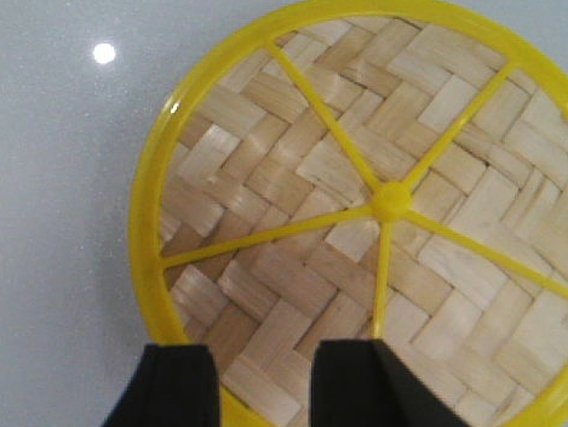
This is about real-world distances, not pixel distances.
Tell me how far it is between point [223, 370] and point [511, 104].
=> The Euclidean distance from point [223, 370] to point [511, 104] measures 6.6 in.
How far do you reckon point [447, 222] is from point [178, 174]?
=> Between point [447, 222] and point [178, 174], the distance is 4.5 in.
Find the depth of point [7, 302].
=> Point [7, 302] has a depth from the camera of 10.4 in.
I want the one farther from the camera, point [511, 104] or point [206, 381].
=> Between point [511, 104] and point [206, 381], the one lying at greater depth is point [511, 104].
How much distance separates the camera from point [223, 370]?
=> In this image, the depth of point [223, 370] is roughly 9.4 in.
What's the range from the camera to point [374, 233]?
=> In this image, the depth of point [374, 233] is roughly 9.4 in.
